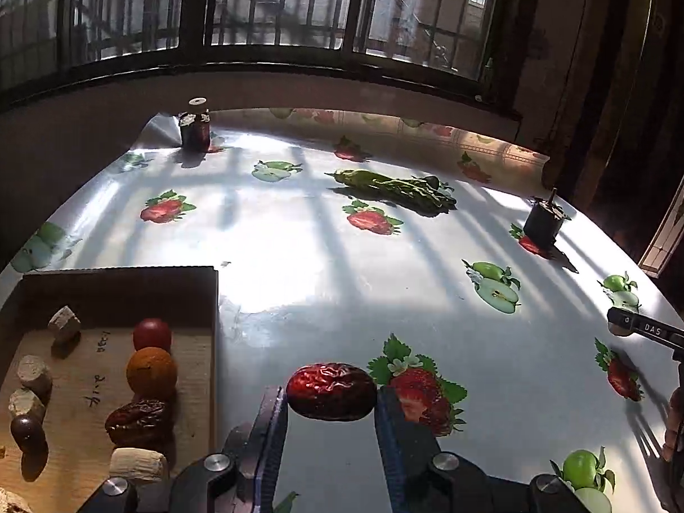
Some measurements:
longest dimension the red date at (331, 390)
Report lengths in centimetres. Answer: I make the red date at (331, 390) about 3.1cm.
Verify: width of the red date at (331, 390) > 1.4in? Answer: No
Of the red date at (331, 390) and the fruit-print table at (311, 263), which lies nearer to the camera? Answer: Should be the red date.
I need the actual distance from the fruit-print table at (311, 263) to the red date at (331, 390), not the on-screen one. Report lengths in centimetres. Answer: About 24.3cm.
